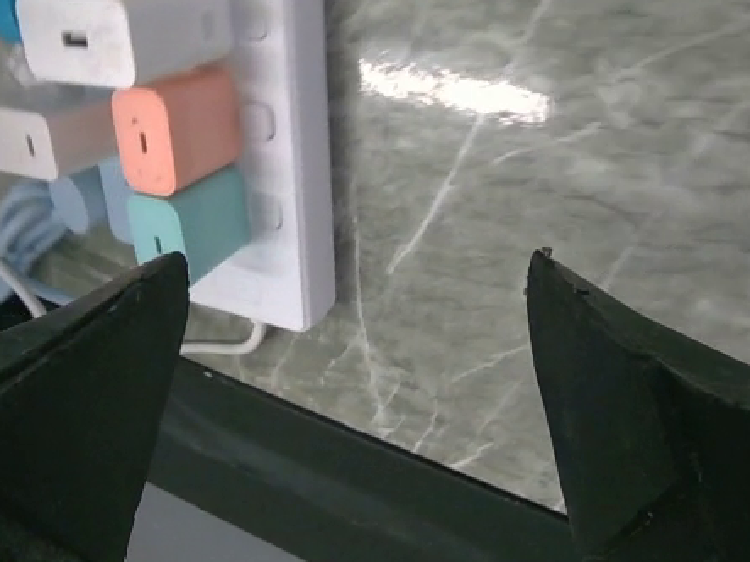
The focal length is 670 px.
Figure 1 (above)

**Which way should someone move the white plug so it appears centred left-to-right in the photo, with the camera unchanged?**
right

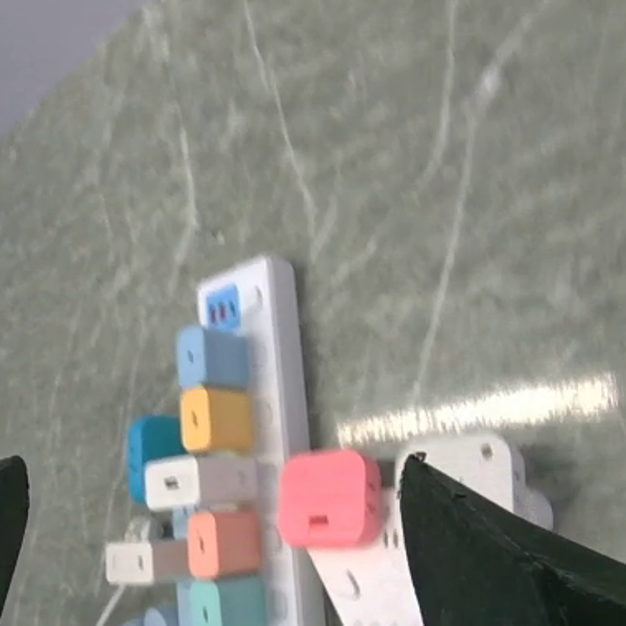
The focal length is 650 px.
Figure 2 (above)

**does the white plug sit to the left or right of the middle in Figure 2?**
left

